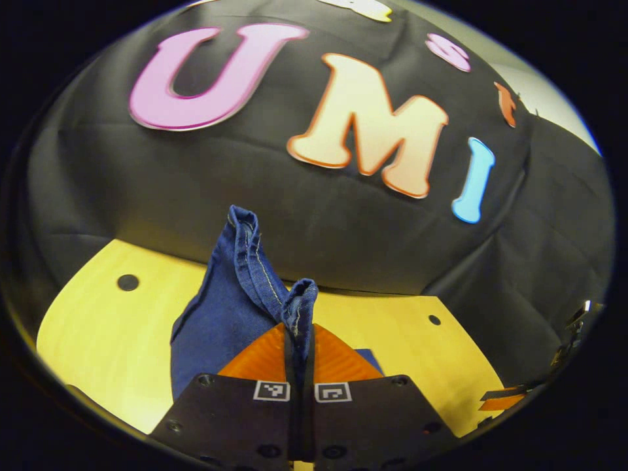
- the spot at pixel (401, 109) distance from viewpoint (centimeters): 32.3
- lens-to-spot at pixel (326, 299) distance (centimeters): 48.4
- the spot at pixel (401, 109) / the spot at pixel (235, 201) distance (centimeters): 39.9
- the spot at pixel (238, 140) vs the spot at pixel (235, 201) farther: spot at pixel (235, 201)
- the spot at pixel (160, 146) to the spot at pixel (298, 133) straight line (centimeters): 27.6
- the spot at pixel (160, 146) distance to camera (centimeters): 29.5
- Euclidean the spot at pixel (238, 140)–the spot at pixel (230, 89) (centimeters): 11.8
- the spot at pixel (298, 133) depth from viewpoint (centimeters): 33.1
